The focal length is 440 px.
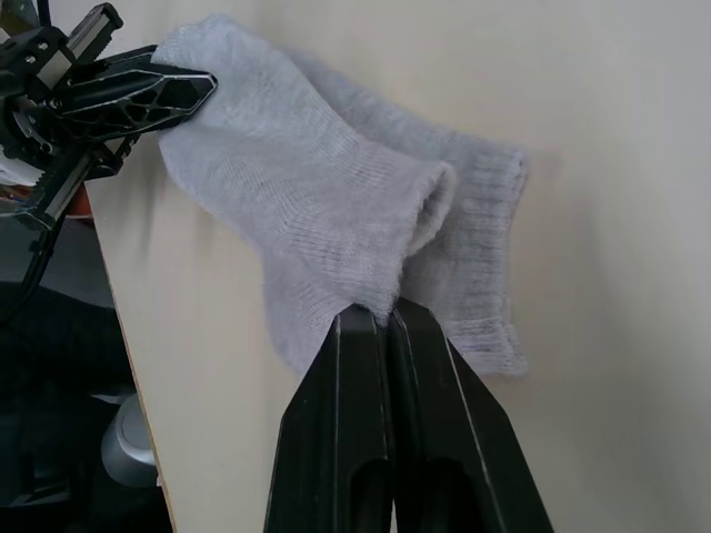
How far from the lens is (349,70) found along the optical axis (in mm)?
185

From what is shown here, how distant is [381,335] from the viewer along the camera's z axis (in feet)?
0.258

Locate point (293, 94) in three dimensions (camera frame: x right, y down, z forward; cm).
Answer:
(-2.2, -6.0, 15.5)

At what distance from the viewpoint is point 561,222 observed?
0.120m

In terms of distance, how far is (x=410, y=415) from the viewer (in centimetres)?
6.2

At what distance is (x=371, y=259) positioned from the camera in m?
0.096

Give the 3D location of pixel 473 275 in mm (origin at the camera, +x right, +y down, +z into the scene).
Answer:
(31, 3, 113)

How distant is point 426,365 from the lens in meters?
0.068

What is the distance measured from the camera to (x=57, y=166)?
0.620ft

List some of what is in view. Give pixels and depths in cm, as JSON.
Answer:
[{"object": "cuff", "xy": [406, 238], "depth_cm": 9.8}]

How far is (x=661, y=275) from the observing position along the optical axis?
0.108 meters

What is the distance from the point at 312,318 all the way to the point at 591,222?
0.260ft

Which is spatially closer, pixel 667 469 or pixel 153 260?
pixel 667 469

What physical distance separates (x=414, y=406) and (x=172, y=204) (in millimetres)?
224

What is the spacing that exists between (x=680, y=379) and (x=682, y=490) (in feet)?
0.081

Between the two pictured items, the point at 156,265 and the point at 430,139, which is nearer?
the point at 430,139

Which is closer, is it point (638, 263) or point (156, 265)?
point (638, 263)

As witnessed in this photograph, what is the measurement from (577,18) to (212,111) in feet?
0.435
